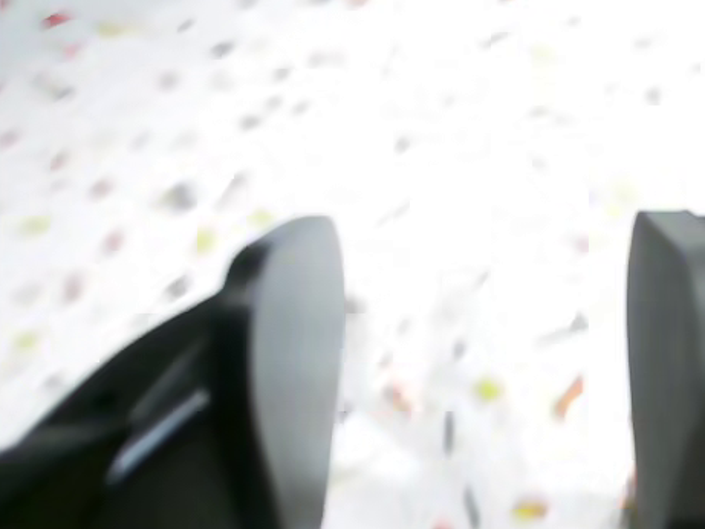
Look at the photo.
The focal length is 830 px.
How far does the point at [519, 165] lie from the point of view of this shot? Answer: 0.306 metres
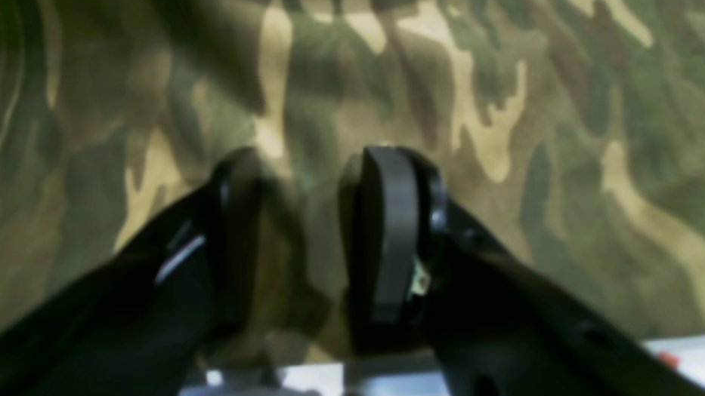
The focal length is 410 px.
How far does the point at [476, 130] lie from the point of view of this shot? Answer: 0.126 metres
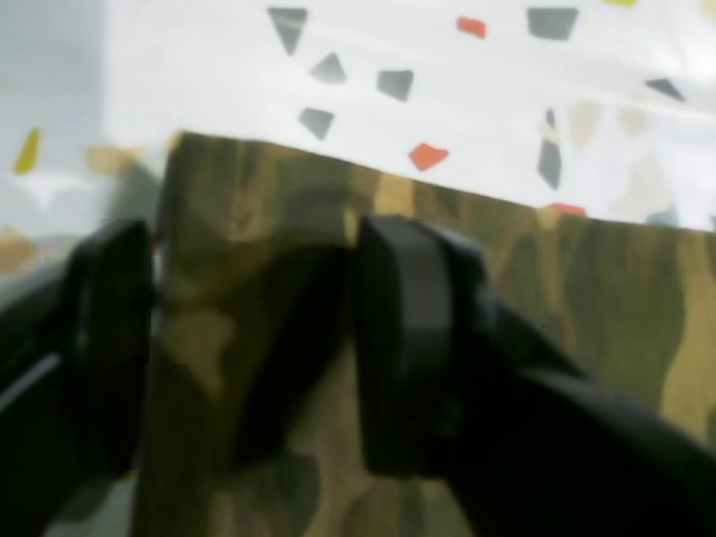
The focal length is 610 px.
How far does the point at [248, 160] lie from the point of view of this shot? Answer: 0.104 metres
